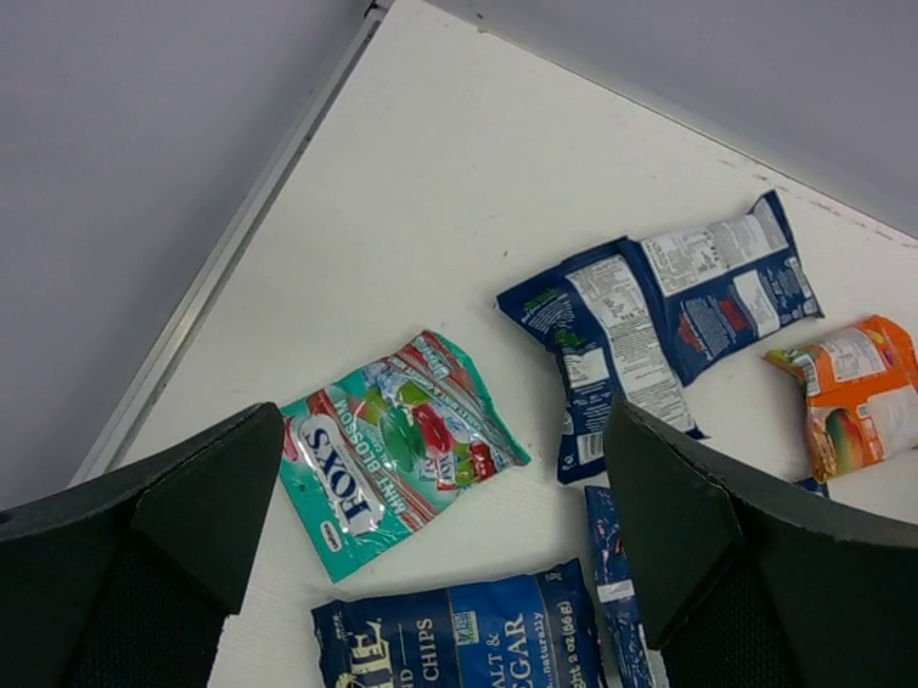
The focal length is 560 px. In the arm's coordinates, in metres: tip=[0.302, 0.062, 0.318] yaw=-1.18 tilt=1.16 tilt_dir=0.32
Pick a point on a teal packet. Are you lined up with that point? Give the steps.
Teal packet: at (395, 452)
Where the gripper would land if it went straight down: (387, 496)
Offset right in the picture ~ 0.005 m
Offset up in the picture ~ 0.033 m
Picture right, in the arm's axes = (cos(yaw), sin(yaw)) = (cos(-1.18), sin(-1.18)) = (0.381, -0.925)
Picture up, in the arm's axes = (-sin(yaw), cos(yaw)) = (0.925, 0.381)
Move = offset right * picture right + offset up * picture up = 0.005 * (0.381, -0.925) + 0.033 * (0.925, 0.381) = (0.032, 0.008) m
New position = tip + move = (0.302, 0.062) + (0.032, 0.008) = (0.334, 0.070) m
Distance to move = sqrt(0.032**2 + 0.008**2) = 0.033 m
Lined up (within 0.02 m)? 0.033 >= 0.02, so no
